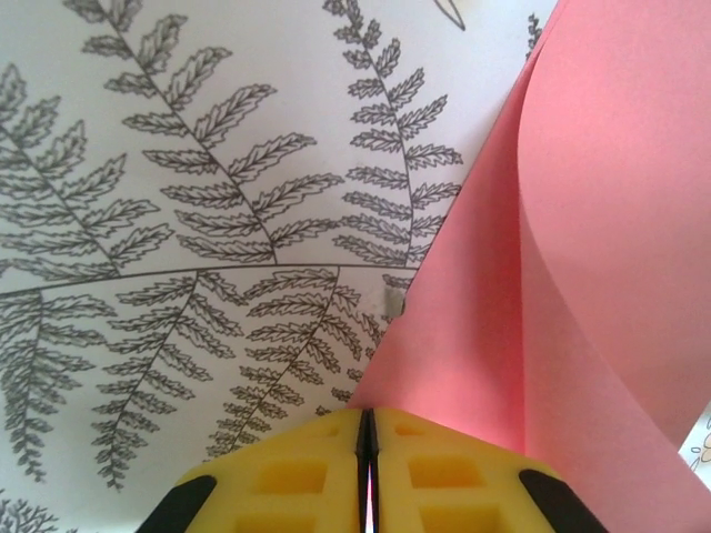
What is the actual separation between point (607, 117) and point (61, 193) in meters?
0.10

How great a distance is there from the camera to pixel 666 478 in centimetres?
11.3

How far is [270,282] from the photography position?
7.7 centimetres

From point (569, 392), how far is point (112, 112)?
0.11 meters

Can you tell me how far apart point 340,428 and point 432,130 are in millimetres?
56

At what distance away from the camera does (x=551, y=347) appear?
0.323 ft

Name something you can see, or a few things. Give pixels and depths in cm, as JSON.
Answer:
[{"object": "paper", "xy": [578, 222], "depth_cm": 9.3}]

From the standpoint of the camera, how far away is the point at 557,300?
9.6 cm

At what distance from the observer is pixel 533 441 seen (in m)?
0.10

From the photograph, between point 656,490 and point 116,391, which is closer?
point 116,391

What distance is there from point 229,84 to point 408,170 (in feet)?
0.11

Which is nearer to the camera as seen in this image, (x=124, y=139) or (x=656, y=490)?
(x=124, y=139)

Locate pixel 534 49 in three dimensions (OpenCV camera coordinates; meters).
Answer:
(0.032, -0.040, 0.078)

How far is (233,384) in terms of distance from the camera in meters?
0.08

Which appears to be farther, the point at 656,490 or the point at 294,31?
the point at 656,490

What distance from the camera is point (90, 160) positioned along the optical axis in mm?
63

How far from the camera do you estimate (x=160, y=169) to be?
6.6 centimetres

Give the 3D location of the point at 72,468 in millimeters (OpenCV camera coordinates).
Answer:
(-51, 36, 77)
